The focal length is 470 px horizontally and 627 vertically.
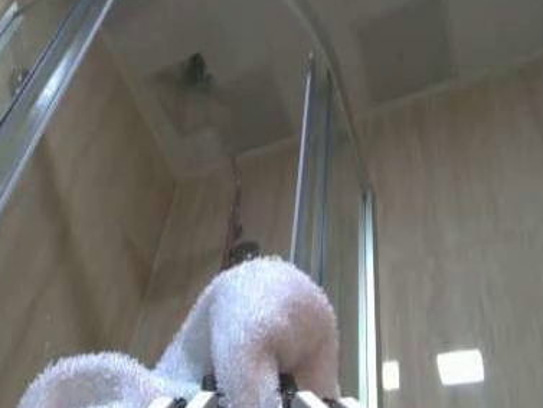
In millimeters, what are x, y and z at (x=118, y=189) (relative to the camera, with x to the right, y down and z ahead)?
(-599, -42, 1787)

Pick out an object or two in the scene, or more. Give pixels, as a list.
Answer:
- towel (261, 320)

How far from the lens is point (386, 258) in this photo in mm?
1494

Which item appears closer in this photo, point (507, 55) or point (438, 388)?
point (438, 388)

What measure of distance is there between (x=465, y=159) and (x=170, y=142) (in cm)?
117.7

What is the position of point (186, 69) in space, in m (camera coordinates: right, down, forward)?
(-0.289, -0.340, 1.585)

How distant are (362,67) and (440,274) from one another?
0.705m

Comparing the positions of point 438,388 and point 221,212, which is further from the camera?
point 221,212

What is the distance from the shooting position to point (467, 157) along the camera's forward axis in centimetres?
159.8

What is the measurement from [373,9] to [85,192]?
1126 millimetres

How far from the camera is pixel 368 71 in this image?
182.5 centimetres

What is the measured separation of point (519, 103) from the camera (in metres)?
1.643

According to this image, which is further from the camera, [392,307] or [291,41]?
[291,41]

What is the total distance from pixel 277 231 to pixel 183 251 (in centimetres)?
41.2

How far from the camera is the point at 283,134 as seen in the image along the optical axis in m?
1.972

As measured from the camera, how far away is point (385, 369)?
127.5cm

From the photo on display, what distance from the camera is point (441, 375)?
1.214 meters

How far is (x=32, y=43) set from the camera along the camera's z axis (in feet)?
4.692
